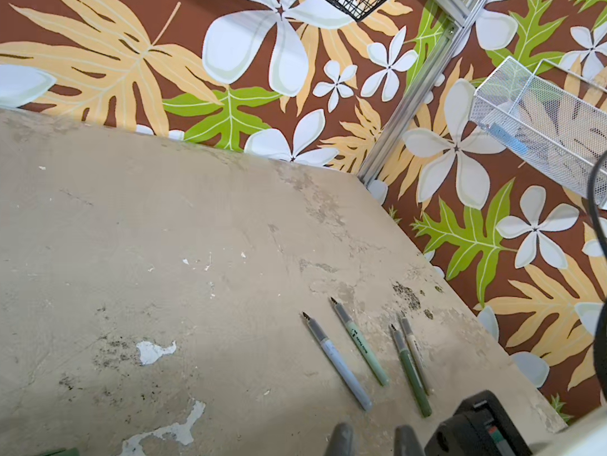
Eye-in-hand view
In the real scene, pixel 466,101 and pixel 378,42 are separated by 21.9 cm, point to point.
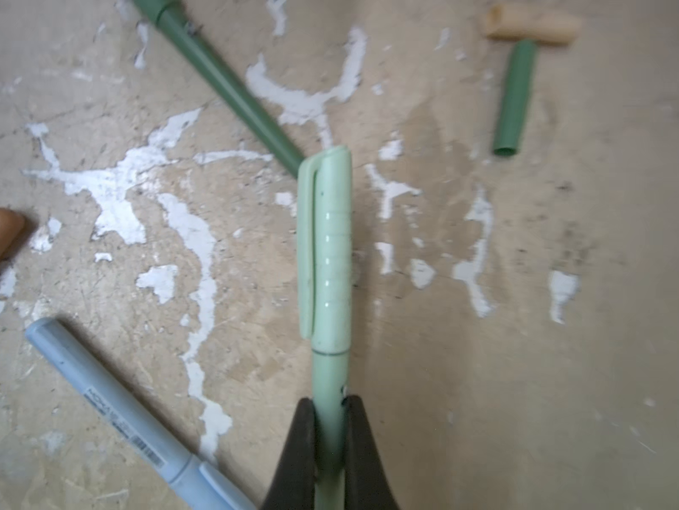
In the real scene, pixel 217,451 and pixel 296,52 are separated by 17.9 cm, point to point.
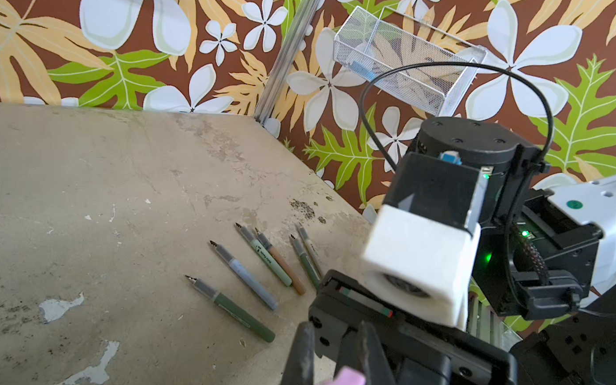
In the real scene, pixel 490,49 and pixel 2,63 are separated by 81.1 cm, point to point.
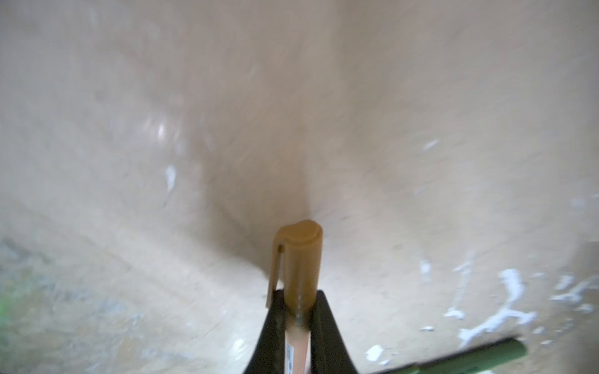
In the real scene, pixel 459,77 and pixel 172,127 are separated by 10.7 cm, point to point.
